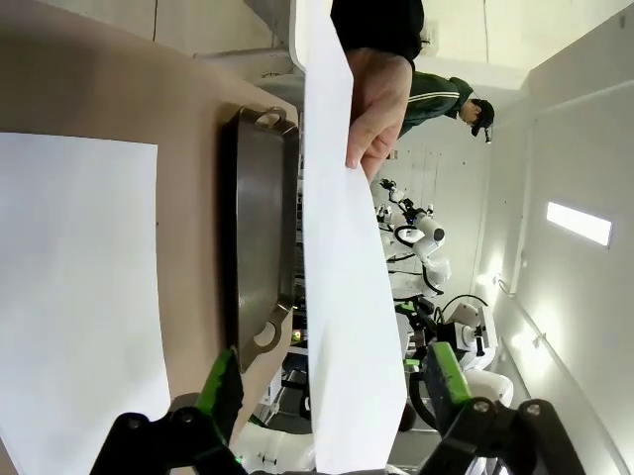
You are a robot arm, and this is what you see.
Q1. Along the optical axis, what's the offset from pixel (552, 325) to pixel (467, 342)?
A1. Depth difference is -1800 millimetres.

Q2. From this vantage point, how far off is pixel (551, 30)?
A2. 2237 millimetres, roughly.

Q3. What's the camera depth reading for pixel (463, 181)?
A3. Roughly 4587 millimetres from the viewpoint.

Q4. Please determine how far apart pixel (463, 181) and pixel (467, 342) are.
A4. About 4474 millimetres, straight-line.

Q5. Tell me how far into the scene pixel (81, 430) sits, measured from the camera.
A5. It's about 226 millimetres away.

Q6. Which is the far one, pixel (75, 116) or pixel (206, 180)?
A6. The more distant is pixel (206, 180).

